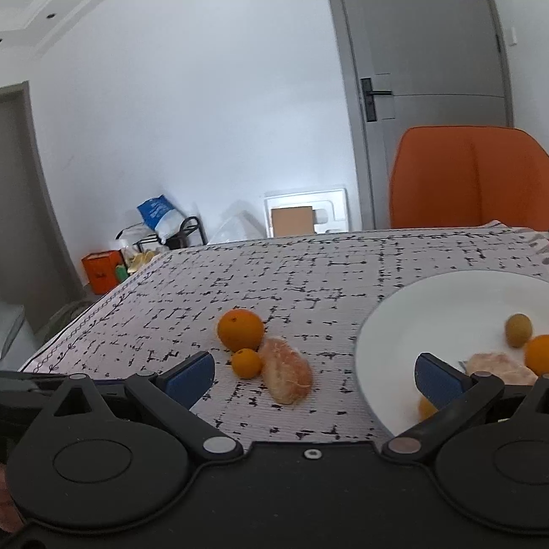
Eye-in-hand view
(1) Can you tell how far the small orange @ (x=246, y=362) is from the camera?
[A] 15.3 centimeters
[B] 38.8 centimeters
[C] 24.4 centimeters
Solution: C
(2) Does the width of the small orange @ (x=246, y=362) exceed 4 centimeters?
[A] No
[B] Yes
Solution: A
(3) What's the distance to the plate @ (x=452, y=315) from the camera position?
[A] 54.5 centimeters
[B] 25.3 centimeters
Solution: B
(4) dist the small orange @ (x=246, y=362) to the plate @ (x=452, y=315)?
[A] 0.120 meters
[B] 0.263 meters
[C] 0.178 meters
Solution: C
